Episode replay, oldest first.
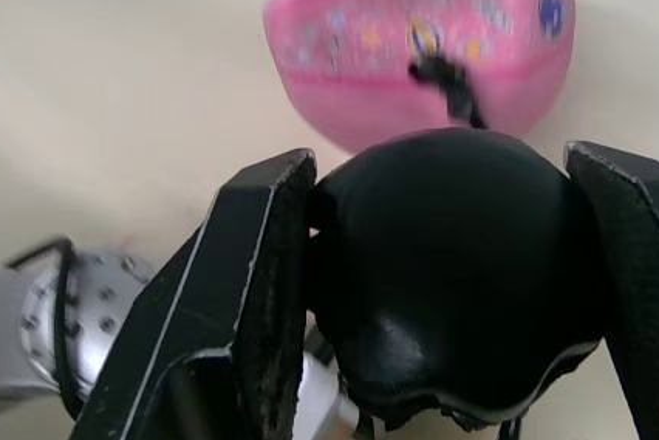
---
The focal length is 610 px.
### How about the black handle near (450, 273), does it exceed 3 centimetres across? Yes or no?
Yes.

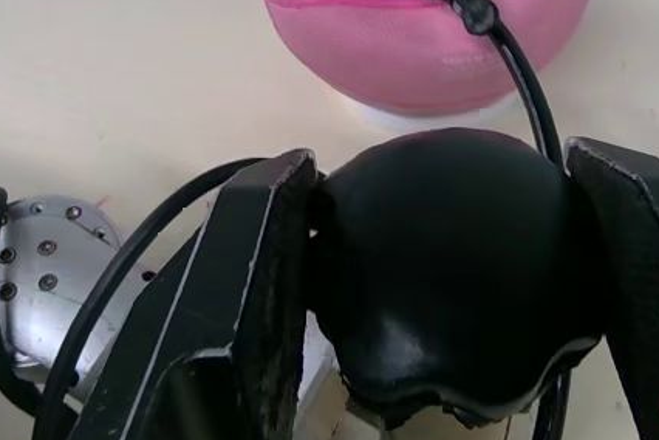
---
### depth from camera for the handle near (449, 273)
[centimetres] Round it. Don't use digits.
Eight centimetres.

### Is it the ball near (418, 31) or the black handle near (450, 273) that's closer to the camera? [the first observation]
The black handle.

